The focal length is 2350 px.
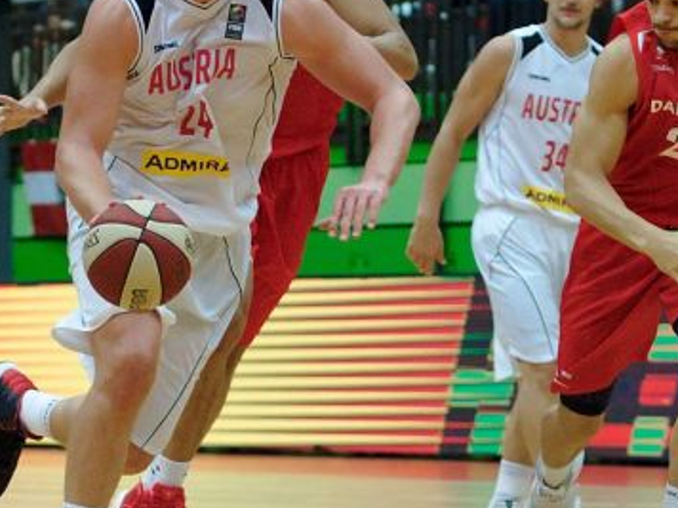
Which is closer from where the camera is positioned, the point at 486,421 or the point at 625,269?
the point at 625,269

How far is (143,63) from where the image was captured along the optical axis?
258 inches

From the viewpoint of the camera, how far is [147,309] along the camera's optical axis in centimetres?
613

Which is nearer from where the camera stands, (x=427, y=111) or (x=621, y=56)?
(x=621, y=56)

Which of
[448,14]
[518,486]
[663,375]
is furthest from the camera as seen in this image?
[448,14]

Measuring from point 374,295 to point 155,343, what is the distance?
9279mm

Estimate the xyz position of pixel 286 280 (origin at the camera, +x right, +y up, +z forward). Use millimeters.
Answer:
(-177, -90, 7943)

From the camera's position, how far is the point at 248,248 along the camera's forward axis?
714 centimetres

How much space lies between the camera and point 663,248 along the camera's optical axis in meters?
7.07

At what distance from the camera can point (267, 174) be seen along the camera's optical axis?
8.04 metres

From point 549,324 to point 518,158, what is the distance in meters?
0.76

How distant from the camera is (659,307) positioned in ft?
25.0

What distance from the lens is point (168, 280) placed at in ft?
19.7

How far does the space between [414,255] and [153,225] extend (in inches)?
140

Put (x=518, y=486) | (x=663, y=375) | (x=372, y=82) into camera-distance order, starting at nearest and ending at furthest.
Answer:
1. (x=372, y=82)
2. (x=518, y=486)
3. (x=663, y=375)

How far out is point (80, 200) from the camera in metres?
6.27

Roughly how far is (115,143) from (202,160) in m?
0.26

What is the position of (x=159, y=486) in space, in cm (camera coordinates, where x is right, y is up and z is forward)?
(-57, -74, 752)

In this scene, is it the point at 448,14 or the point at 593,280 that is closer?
the point at 593,280

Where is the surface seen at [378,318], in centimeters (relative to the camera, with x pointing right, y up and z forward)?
(25, -42, 1533)

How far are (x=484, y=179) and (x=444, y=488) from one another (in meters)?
2.87

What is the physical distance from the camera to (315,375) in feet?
50.9

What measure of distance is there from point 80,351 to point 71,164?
23.5 inches
